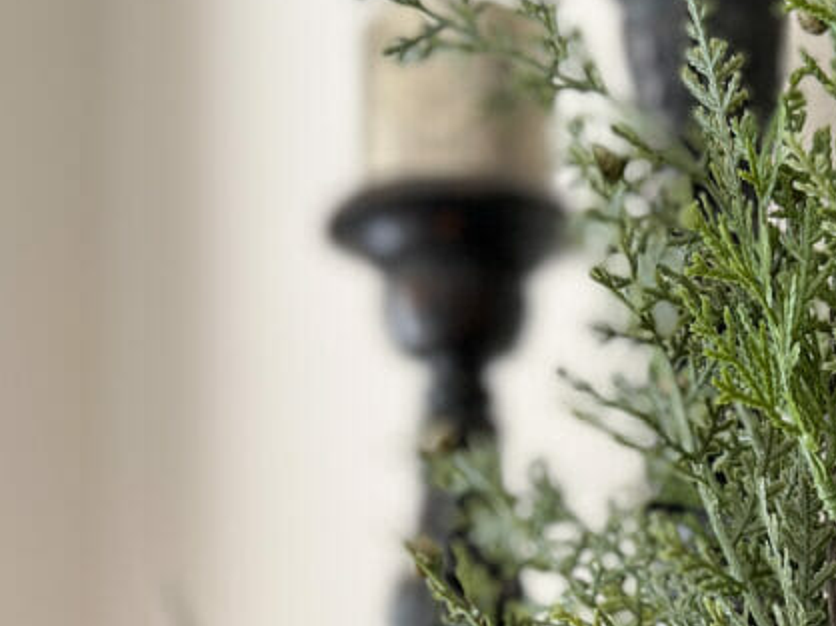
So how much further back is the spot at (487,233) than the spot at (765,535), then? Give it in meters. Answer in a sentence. The offset in depth of the spot at (487,233) relative to the spot at (765,535) is 0.337 meters.
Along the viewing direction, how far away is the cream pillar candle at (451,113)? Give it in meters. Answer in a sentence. The range from the camera to the cream pillar candle at (451,113) is 0.926 meters.
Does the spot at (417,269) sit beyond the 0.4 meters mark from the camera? Yes
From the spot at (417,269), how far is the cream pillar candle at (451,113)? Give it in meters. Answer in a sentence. The vector from the spot at (417,269) to the cream pillar candle at (451,113) has a length of 0.067 meters.
